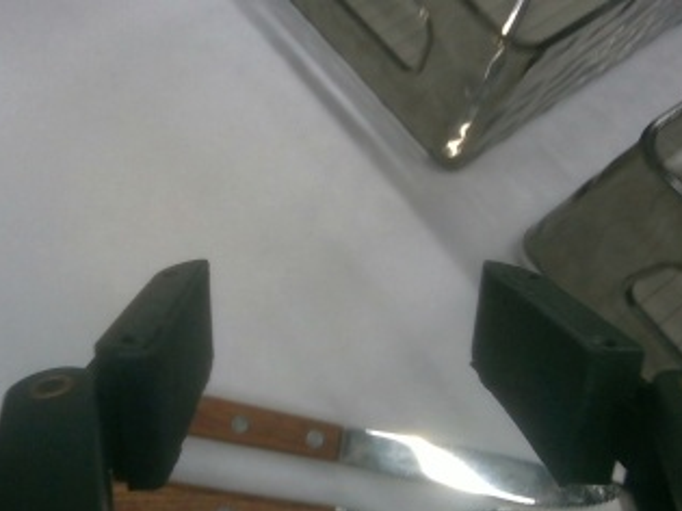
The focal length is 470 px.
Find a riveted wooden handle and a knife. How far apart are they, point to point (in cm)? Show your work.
Riveted wooden handle: pixel (228, 421), depth: about 16.7 cm
Knife: pixel (483, 473), depth: about 17.3 cm
Offset across the image: about 9.6 cm
Depth offset = 17.3 - 16.7 = 0.6 cm
Total distance = sqrt(offset across the image^2 + depth offset^2) = sqrt(9.6^2 + 0.6^2) = 9.6 cm
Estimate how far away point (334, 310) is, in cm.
19.2
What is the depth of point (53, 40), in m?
0.23
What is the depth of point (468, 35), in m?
0.15
